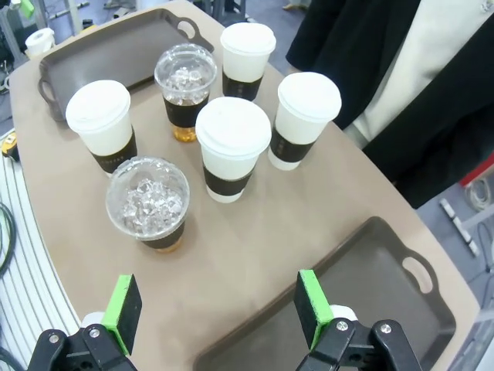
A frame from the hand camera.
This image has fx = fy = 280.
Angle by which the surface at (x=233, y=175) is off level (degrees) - 86 degrees
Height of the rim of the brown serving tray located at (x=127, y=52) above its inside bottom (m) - 0.024 m
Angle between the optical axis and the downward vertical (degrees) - 29 degrees
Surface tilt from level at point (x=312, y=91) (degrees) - 5 degrees
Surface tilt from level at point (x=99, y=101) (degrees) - 6 degrees
